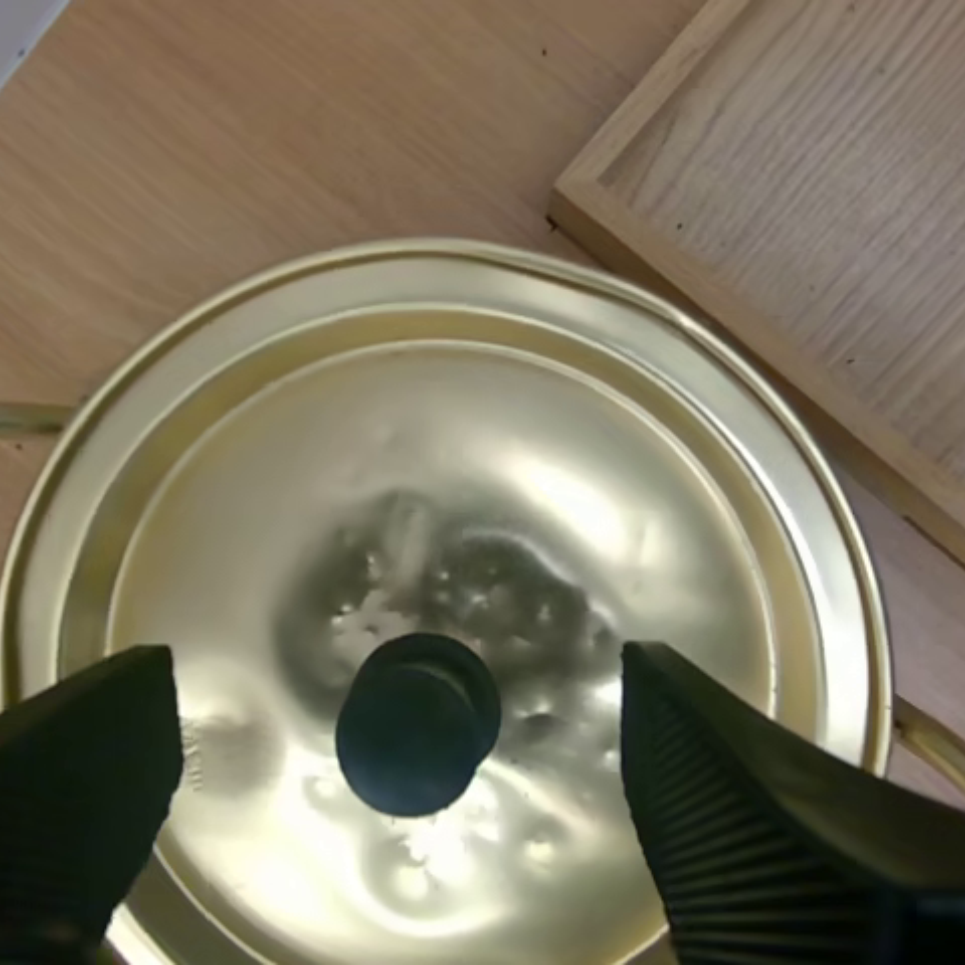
1. How far should the jaws open to grab the small black knob, in inches?
~0.9 in.
2. For this image, determine the depth of the small black knob. In inches, please.
~4.7 in.
3. How distant is the lid at <481, 447> from the small black knob at <419, 718>, in inches?
~2.0 in.
